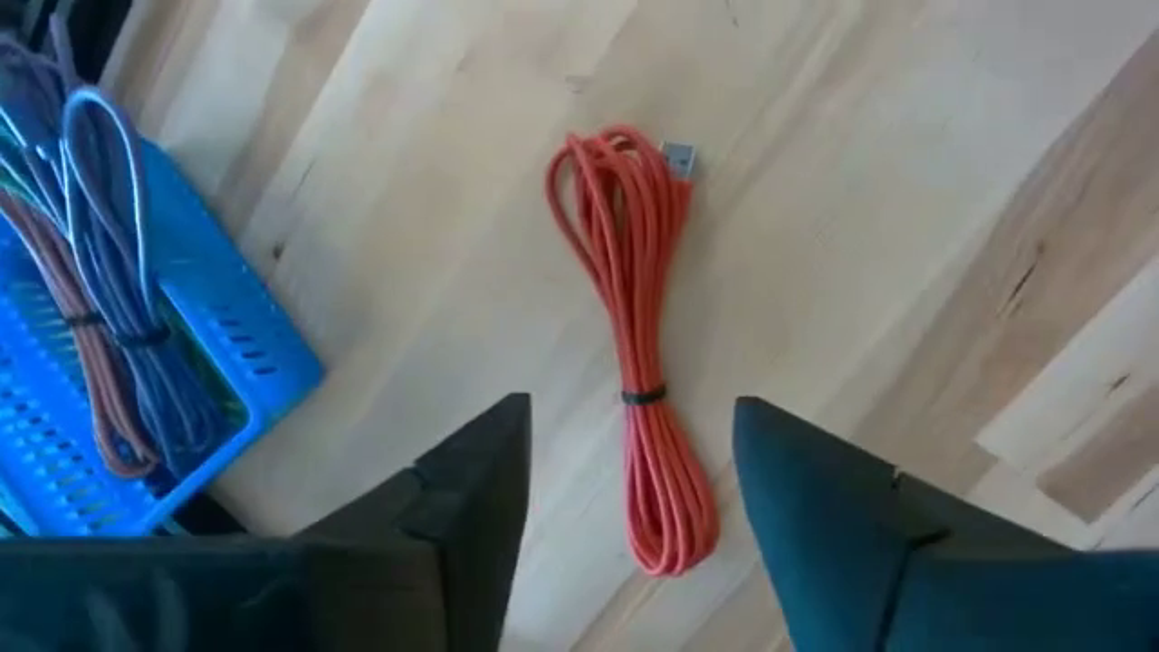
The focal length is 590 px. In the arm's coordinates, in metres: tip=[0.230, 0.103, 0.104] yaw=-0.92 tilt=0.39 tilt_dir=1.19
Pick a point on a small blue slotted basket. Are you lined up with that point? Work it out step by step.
Small blue slotted basket: at (66, 498)
Spot straight below the gripper: (674, 378)
Error right in the picture ≈ -0.245 m
Error up in the picture ≈ -0.051 m
Picture right, in the arm's axes = (cos(yaw), sin(yaw)) = (cos(-0.92), sin(-0.92)) = (0.606, -0.796)
Picture up, in the arm's axes = (-sin(yaw), cos(yaw)) = (0.796, 0.606)
Move = error right × picture right + error up × picture up = -0.245 × (0.606, -0.796) + (-0.051) × (0.796, 0.606) = (-0.189, 0.164) m
Goal = tip + move = (0.230, 0.103) + (-0.189, 0.164) = (0.041, 0.267) m
Length of the move = √((-0.189)² + 0.164²) = 0.250 m
Lined up (within 0.02 m)? 0.250 ≥ 0.02, so no
